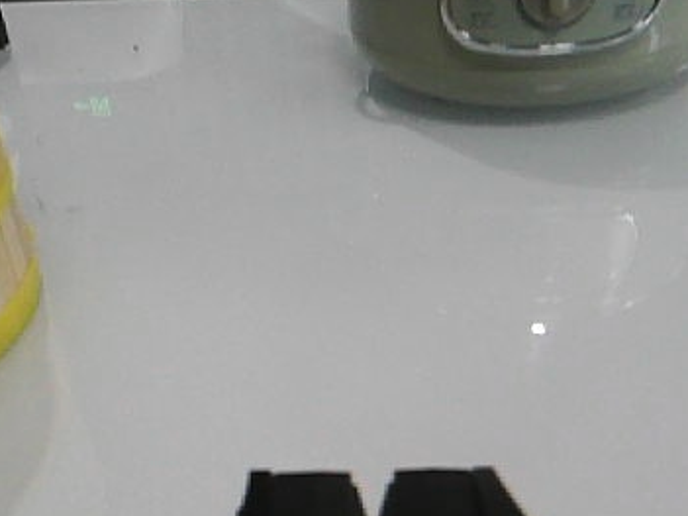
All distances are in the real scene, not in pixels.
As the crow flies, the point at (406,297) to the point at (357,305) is 0.023 m.
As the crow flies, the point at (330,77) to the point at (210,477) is 0.391 m.
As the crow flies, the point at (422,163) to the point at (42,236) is 0.213 m.
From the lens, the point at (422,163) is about 0.555 m away.
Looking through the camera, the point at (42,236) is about 0.519 m away.
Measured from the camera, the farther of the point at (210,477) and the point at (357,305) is the point at (357,305).
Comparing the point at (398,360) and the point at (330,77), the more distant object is the point at (330,77).
